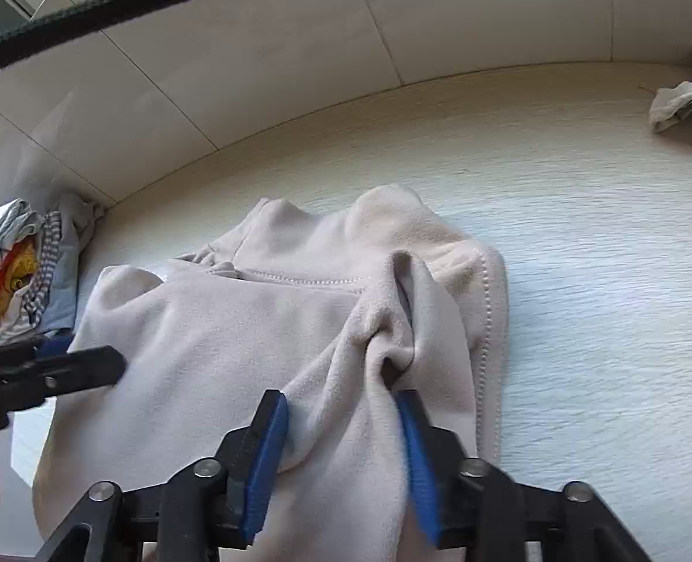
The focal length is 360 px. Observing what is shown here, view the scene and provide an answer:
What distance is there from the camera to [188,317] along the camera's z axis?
159mm

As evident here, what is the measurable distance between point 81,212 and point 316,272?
1.321ft

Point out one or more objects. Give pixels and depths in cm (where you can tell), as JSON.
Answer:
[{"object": "pants", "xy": [254, 337], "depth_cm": 14.4}, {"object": "table", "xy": [634, 296]}]

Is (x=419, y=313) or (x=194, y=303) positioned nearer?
(x=419, y=313)

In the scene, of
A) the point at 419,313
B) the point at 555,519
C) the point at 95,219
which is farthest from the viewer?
the point at 95,219

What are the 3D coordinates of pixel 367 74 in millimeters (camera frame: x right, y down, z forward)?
(18, -174, 268)

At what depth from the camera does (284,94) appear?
290mm

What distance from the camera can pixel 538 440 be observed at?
133mm

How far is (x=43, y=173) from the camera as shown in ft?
1.144

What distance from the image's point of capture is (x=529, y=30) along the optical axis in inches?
8.16

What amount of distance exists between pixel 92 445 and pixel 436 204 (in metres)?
0.237

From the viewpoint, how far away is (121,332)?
0.539ft

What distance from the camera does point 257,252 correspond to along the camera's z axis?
192 mm

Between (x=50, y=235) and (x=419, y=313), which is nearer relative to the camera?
(x=419, y=313)

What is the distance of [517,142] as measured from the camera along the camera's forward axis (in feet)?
0.681

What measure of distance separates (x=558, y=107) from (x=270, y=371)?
258mm

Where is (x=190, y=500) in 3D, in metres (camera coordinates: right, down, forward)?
(-0.033, 0.046, 0.061)
